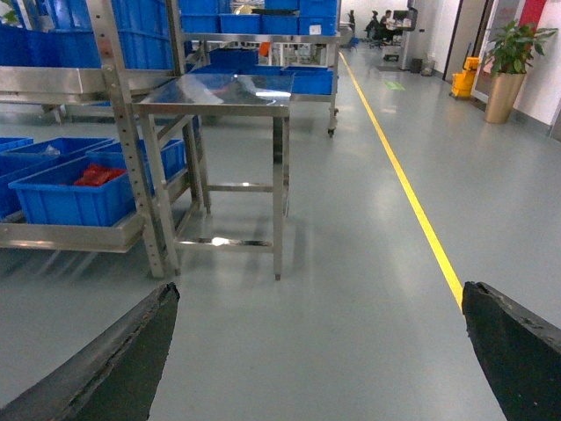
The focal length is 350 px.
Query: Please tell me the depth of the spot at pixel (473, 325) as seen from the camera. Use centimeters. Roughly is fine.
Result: 9 centimeters from the camera.
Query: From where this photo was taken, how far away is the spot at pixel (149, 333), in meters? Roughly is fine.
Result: Roughly 0.08 meters.
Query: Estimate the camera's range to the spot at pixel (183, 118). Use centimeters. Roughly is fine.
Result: It's about 161 centimeters away.
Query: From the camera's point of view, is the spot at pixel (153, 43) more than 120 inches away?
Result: no
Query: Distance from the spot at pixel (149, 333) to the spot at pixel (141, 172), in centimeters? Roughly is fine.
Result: About 134 centimeters, straight-line.
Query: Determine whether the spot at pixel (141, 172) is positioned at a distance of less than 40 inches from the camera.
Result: no
